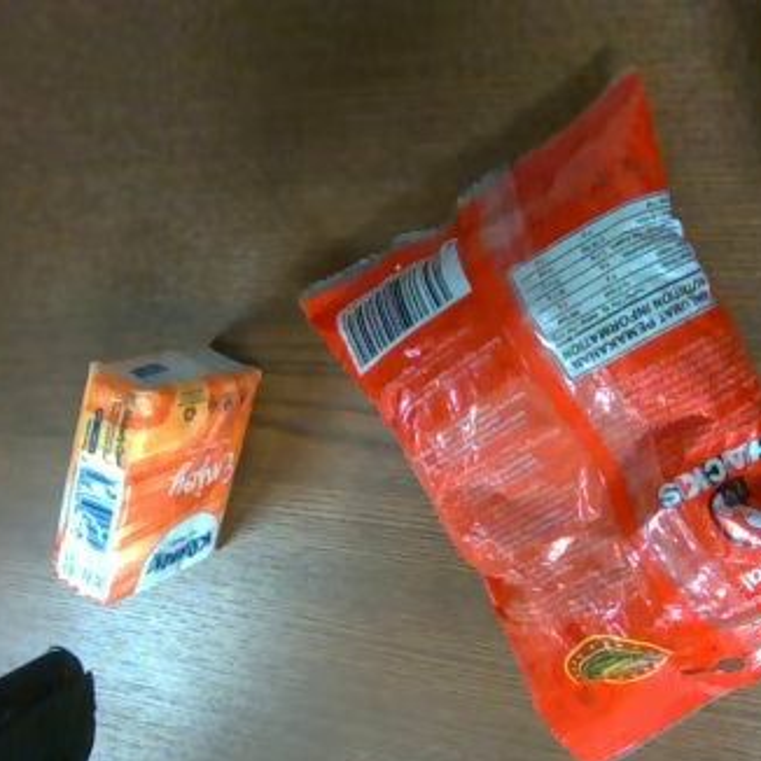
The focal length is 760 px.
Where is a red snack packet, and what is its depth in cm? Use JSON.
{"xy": [533, 337], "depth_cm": 18.3}
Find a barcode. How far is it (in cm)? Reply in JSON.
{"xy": [428, 288], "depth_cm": 19.6}
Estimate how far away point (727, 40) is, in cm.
18.9
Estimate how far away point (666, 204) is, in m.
0.176
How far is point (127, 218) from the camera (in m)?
0.265
